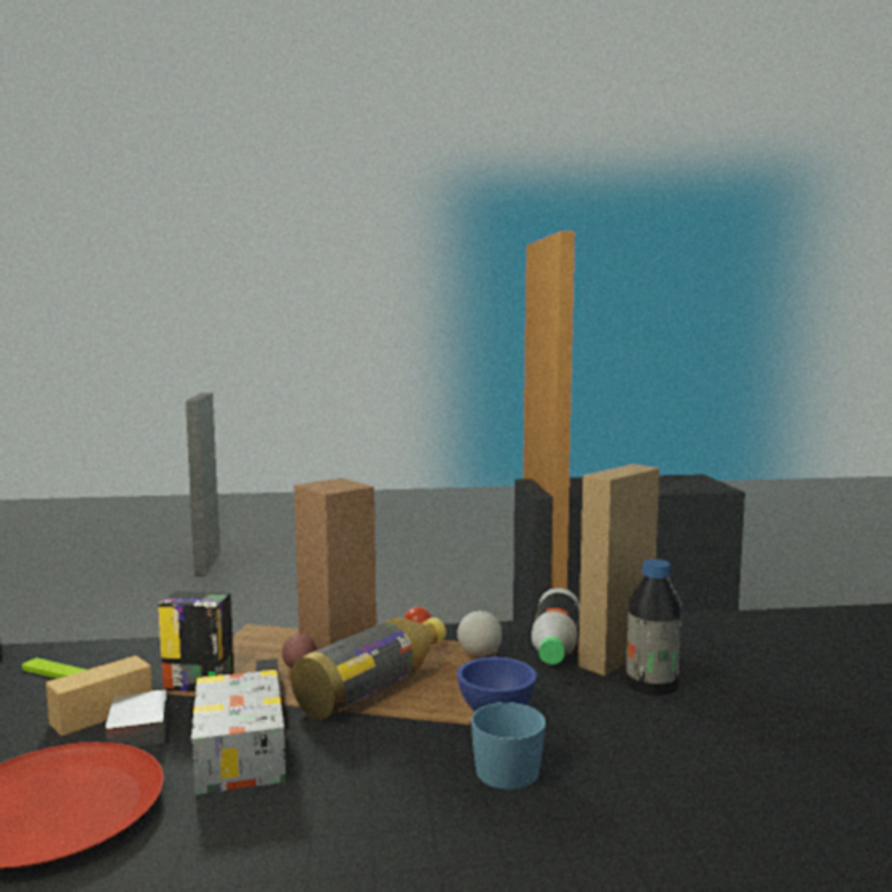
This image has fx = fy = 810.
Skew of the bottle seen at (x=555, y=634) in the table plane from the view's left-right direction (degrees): 78
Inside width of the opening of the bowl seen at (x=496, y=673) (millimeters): 76
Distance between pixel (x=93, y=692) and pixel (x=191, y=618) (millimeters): 124
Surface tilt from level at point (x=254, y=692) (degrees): 0
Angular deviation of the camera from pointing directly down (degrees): 81
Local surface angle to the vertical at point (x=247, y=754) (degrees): 0
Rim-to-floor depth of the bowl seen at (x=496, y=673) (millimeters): 44
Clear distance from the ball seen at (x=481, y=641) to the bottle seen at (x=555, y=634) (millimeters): 38
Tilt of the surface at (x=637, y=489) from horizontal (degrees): 90
